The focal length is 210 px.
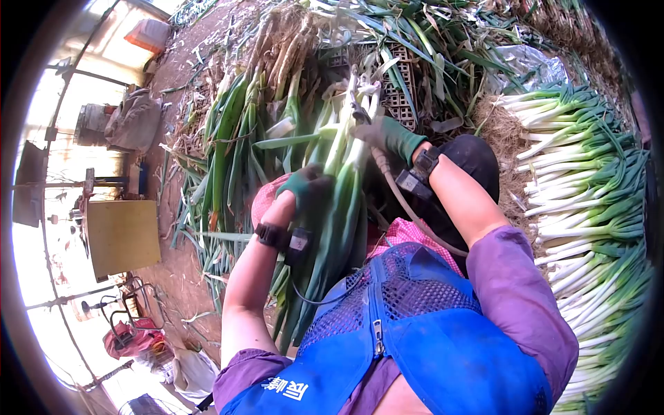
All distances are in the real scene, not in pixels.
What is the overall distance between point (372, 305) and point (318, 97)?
0.615 meters

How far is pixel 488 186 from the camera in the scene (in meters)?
0.342

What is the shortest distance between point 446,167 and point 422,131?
1.856 ft

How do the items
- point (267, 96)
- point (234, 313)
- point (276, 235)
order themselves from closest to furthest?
point (234, 313) < point (276, 235) < point (267, 96)

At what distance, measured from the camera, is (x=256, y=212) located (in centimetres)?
46.8

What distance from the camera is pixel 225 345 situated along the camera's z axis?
23.3 cm

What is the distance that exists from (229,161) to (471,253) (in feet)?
2.127

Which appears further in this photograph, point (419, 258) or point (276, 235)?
point (276, 235)

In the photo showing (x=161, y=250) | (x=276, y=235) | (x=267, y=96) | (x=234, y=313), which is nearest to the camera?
(x=234, y=313)

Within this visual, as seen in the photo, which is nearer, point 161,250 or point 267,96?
point 267,96

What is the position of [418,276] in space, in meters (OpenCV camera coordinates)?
(0.114, 0.088, 0.272)

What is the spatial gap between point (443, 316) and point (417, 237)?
25.8cm

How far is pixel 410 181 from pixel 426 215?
0.378ft

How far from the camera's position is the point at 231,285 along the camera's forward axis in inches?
12.36

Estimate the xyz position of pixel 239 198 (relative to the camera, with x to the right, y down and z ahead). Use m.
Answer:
(-0.320, -0.048, 0.654)

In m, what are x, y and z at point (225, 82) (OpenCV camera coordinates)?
(-0.343, -0.404, 0.498)

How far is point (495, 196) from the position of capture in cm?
35.5

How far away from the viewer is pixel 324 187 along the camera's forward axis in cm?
41.4

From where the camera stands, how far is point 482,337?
0.145 metres

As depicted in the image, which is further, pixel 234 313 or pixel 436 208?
pixel 436 208

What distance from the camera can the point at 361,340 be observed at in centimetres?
20.5

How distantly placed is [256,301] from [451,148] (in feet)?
1.608

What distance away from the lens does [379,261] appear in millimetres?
397
